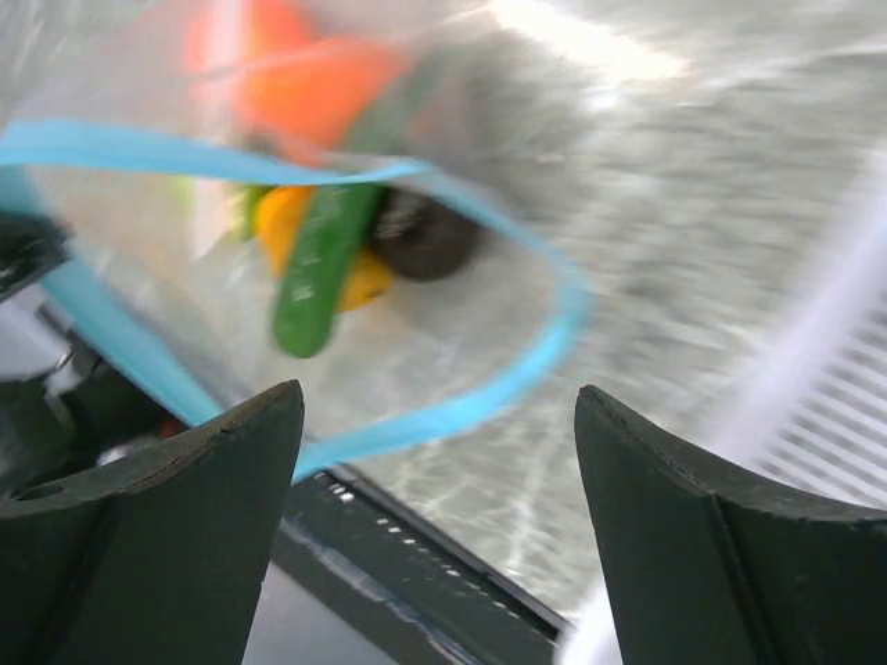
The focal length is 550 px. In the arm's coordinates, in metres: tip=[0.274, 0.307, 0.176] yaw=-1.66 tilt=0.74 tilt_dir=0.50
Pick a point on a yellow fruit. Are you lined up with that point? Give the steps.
Yellow fruit: at (282, 207)
Where the gripper would land if it went straight down: (589, 288)
Gap right in the image ≈ -0.144 m
Gap up in the image ≈ 0.042 m
Image right, in the arm's axes = (cos(yaw), sin(yaw)) = (cos(-1.66), sin(-1.66)) = (-0.089, -0.996)
Image up, in the arm's axes = (-sin(yaw), cos(yaw)) = (0.996, -0.089)
Move = gap right · image right + gap up · image up = -0.144 · (-0.089, -0.996) + 0.042 · (0.996, -0.089) = (0.055, 0.140) m
New position = tip + move = (0.274, 0.307) + (0.055, 0.140) = (0.329, 0.447) m
Length of the move = √(0.055² + 0.140²) = 0.150 m
Lined up (within 0.02 m)? 0.150 ≥ 0.02, so no
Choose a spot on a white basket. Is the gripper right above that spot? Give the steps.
White basket: at (808, 421)
Where the gripper would land if it went straight down: (589, 288)
Gap right in the image ≈ 0.108 m
Gap up in the image ≈ -0.054 m
Image right, in the arm's axes = (cos(yaw), sin(yaw)) = (cos(-1.66), sin(-1.66)) = (-0.089, -0.996)
Image up, in the arm's axes = (-sin(yaw), cos(yaw)) = (0.996, -0.089)
Move = gap right · image right + gap up · image up = 0.108 · (-0.089, -0.996) + (-0.054) · (0.996, -0.089) = (-0.063, -0.103) m
New position = tip + move = (0.274, 0.307) + (-0.063, -0.103) = (0.211, 0.204) m
Length of the move = √((-0.063)² + (-0.103)²) = 0.121 m
Lined up (within 0.02 m)? 0.121 ≥ 0.02, so no
